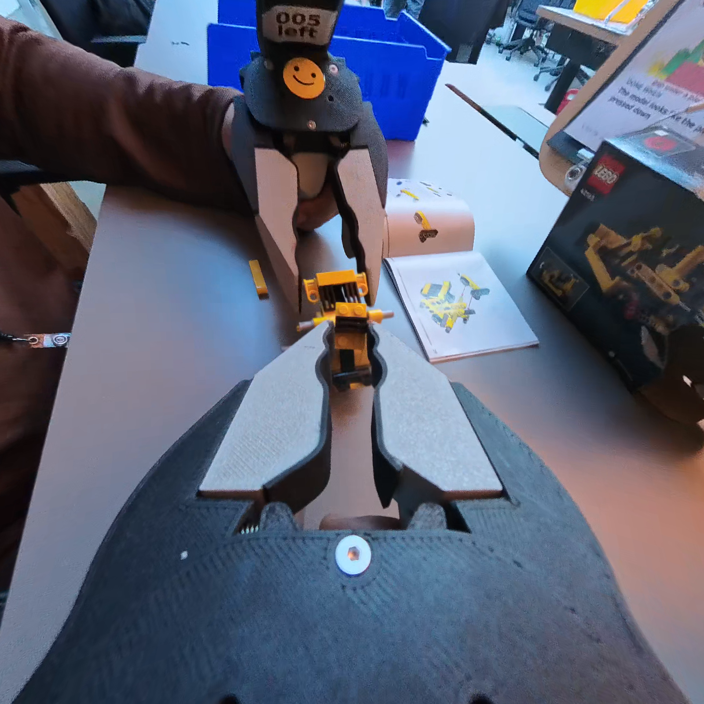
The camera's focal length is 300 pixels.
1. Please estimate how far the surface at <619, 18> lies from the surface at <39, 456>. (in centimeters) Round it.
264 cm
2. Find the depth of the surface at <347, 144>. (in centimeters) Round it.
20 cm
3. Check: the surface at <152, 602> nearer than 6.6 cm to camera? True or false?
true
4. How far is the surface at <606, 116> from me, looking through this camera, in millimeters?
269 mm
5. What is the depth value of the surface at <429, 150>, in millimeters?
439 mm
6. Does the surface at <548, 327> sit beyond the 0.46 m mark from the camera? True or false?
false
